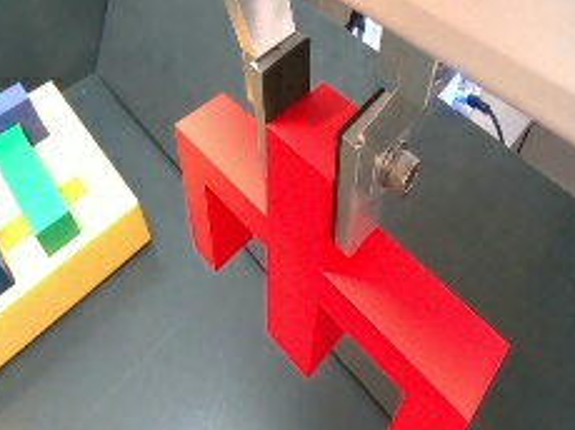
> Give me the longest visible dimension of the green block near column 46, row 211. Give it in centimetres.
Lengthwise, the green block near column 46, row 211 comes in at around 13 centimetres.
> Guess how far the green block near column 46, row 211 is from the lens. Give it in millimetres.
Measured from the camera, the green block near column 46, row 211 is 391 millimetres away.
